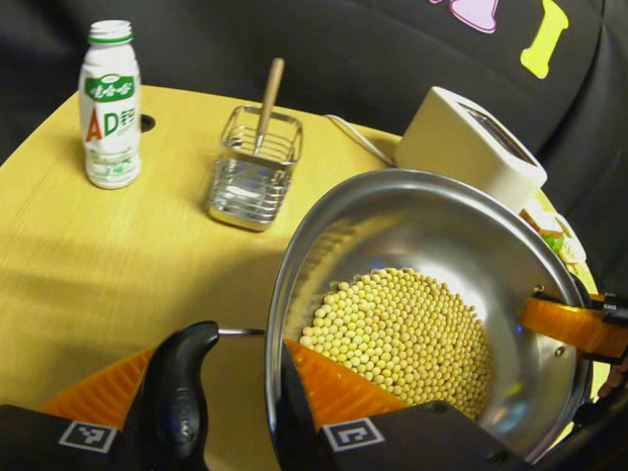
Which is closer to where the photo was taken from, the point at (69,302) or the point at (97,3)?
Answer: point at (69,302)
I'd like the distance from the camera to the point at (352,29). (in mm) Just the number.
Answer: 528
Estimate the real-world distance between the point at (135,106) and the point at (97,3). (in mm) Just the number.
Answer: 379
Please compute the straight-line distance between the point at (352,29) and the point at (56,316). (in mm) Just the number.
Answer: 697
